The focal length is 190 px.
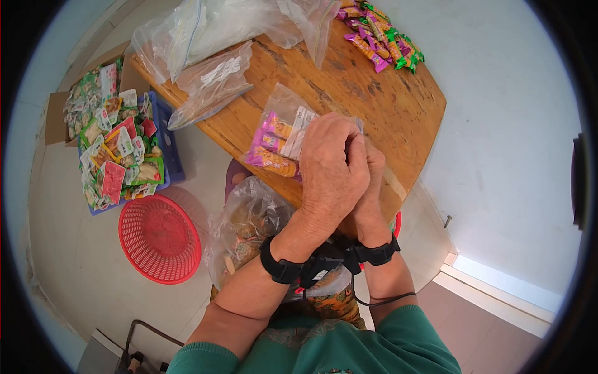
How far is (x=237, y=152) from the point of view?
0.840ft

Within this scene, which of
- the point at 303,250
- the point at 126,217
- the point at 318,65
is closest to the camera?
the point at 303,250

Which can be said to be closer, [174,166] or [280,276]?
[280,276]

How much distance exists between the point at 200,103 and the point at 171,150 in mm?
500

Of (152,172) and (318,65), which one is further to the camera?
(152,172)

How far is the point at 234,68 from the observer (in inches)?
8.00

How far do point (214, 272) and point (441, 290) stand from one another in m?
1.61

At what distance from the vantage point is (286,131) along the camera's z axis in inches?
9.82

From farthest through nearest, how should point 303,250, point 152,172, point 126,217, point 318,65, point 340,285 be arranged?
1. point 126,217
2. point 152,172
3. point 340,285
4. point 318,65
5. point 303,250

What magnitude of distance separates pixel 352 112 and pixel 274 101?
0.13 m

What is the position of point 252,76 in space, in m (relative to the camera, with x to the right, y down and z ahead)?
(-0.063, -0.157, 0.248)

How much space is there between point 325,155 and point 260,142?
0.10m

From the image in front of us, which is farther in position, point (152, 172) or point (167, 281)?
point (167, 281)

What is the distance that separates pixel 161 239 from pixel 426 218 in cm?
147.8

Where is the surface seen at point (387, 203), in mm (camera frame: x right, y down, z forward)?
(179, 41, 338)

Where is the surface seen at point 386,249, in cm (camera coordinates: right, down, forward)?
(13.7, 10.0, 25.0)

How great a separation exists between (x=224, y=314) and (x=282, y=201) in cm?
19.4

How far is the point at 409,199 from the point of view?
0.98 m

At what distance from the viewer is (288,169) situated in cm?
24.6

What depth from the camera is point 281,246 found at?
0.21m

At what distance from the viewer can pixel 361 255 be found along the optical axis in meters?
0.28

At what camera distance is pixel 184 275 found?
23.17 inches

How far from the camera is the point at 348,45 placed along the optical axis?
0.28 metres
